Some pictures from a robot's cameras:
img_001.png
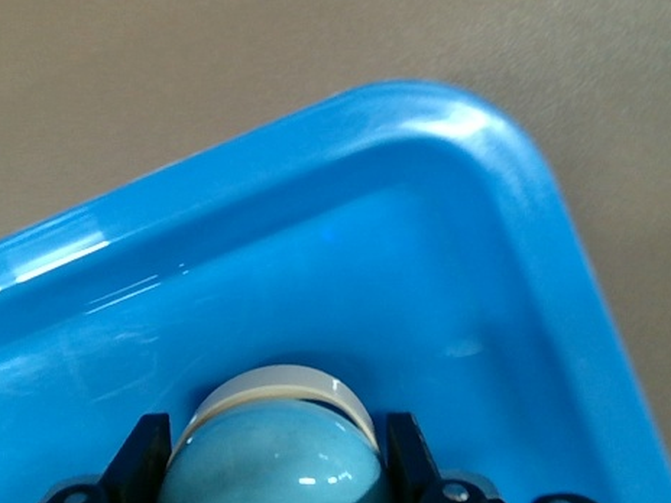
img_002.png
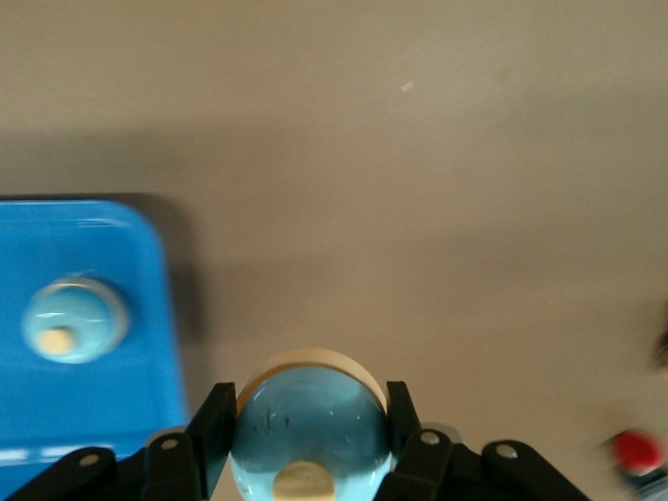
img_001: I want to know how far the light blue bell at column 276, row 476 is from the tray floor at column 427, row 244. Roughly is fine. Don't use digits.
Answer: Seven centimetres
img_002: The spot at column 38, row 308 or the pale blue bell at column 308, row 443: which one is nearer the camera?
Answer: The pale blue bell at column 308, row 443
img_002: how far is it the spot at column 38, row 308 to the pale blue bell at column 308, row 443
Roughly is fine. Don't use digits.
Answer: Twenty-five centimetres
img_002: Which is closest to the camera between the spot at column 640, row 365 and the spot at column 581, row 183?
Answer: The spot at column 581, row 183
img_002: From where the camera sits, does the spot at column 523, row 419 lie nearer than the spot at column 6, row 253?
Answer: No
